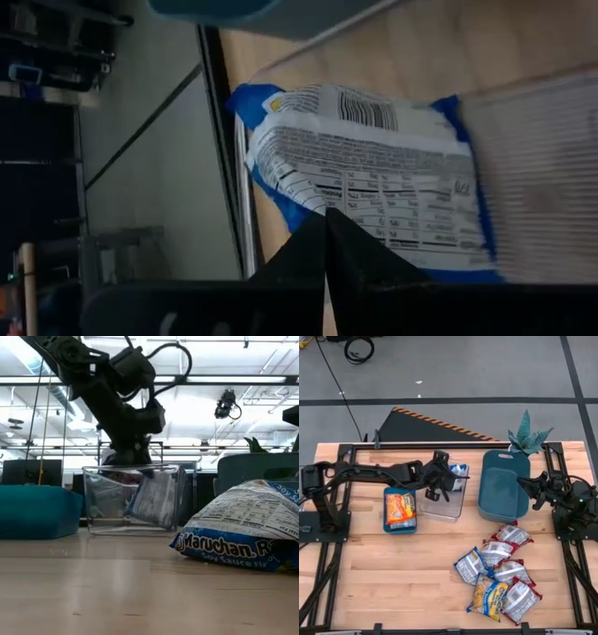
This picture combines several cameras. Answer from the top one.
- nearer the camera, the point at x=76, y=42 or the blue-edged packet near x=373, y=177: The blue-edged packet near x=373, y=177.
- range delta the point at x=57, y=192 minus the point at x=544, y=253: 8.9 feet.
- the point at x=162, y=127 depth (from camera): 7.0 feet.
